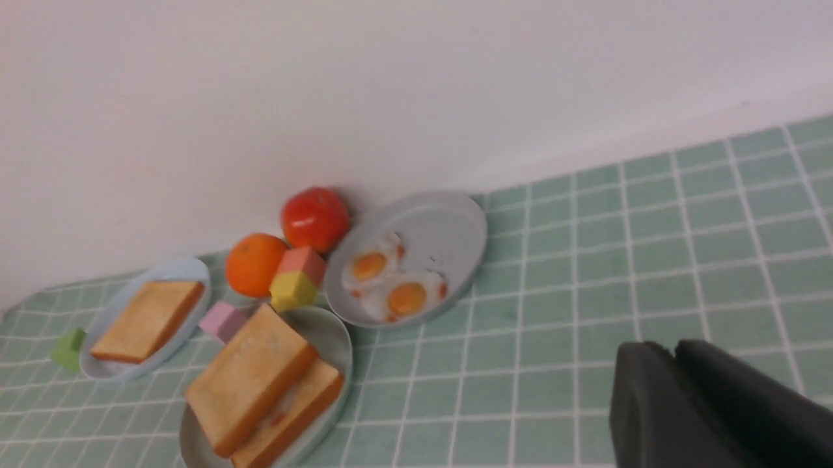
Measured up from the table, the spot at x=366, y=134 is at 3.9 inches.
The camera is 15.7 inches above the table.
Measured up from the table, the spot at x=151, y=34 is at 11.1 inches.
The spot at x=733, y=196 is 0.0 inches above the table.
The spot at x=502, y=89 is 3.9 inches above the table.
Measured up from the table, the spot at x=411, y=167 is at 1.6 inches.
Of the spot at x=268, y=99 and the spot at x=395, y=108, the spot at x=268, y=99 is higher.
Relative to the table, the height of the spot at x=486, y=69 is 4.9 inches.
